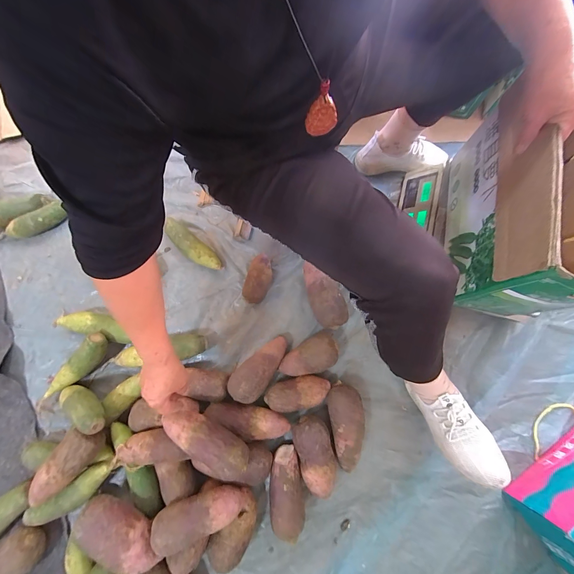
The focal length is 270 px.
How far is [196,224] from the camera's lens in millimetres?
732

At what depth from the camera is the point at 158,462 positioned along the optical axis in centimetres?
52.3

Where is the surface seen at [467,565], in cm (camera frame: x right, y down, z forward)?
(36.9, 56.8, 54.9)

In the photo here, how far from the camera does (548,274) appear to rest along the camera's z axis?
13.21 inches

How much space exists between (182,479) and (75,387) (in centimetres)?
30.3

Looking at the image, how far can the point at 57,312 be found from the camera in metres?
0.684

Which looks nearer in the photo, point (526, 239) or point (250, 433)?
point (526, 239)

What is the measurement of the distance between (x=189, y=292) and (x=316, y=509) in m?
0.572

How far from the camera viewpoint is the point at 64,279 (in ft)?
2.332

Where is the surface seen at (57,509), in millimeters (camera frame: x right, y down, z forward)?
(-461, 447, 541)

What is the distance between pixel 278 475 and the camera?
1.782ft

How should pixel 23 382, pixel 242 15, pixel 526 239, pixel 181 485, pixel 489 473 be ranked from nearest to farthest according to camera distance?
pixel 242 15
pixel 526 239
pixel 489 473
pixel 181 485
pixel 23 382

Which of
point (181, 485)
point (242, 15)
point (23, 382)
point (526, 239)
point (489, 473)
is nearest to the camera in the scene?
point (242, 15)

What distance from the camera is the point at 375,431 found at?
2.033 ft

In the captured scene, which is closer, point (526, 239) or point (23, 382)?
point (526, 239)

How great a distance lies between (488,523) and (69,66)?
922 mm

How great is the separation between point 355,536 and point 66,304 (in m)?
0.866

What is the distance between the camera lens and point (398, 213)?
30.7 centimetres

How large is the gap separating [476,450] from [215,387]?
511mm

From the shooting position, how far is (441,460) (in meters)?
0.592

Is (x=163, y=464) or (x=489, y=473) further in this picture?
(x=163, y=464)

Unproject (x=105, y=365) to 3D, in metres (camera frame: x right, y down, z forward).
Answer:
(-0.435, 0.187, 0.645)

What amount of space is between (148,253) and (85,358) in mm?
441
